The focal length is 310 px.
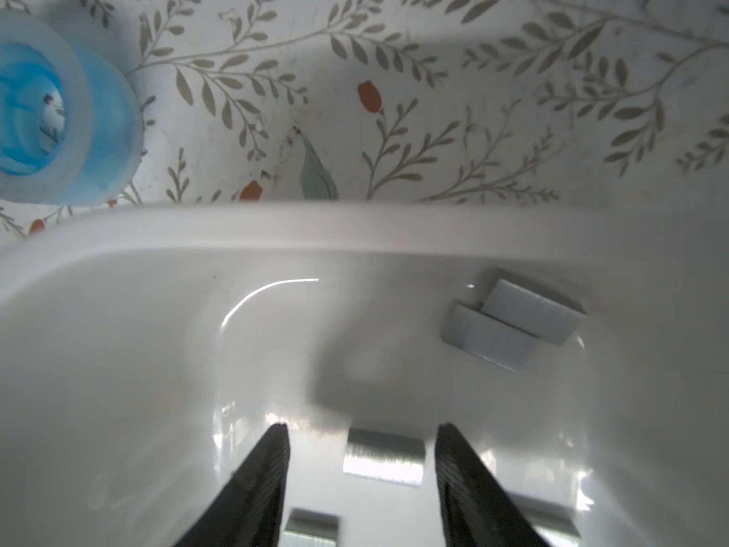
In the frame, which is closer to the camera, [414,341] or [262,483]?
[262,483]

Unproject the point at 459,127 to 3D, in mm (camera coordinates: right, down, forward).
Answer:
(30, -44, 97)

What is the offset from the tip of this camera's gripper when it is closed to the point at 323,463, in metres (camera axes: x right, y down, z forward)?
(-0.013, 0.016, 0.017)

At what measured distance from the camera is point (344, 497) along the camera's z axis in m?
0.11

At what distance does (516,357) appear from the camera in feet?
0.33

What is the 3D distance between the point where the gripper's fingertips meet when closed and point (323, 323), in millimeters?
36

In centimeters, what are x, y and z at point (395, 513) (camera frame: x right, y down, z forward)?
(1.1, 8.0, 11.2)

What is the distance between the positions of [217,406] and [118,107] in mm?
101

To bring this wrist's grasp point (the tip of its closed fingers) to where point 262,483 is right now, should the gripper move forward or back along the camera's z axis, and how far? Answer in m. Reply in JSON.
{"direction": "back", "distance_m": 0.023}

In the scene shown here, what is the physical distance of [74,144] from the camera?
0.09 metres

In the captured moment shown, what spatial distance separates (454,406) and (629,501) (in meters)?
0.06

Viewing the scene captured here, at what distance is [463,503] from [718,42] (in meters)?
0.14

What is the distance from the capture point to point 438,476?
94mm

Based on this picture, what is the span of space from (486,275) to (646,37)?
0.08 metres

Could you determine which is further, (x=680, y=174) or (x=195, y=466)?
(x=195, y=466)

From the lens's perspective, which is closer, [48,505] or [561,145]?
[48,505]

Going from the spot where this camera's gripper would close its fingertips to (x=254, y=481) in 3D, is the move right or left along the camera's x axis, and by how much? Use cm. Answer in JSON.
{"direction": "left", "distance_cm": 2.3}

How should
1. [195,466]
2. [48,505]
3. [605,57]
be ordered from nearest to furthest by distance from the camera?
[48,505], [605,57], [195,466]

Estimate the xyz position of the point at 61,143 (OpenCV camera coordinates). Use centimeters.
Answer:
(-9.0, -3.6, 8.9)

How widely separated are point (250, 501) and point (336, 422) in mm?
46

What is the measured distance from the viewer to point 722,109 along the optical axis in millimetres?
90

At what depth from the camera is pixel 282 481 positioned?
8.9cm

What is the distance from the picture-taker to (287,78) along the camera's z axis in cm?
9.9

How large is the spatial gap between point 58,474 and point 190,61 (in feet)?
0.38

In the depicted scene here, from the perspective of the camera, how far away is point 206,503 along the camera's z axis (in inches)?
4.82

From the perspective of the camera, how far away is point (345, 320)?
10.5 centimetres

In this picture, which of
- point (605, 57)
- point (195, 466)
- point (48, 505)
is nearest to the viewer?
point (48, 505)
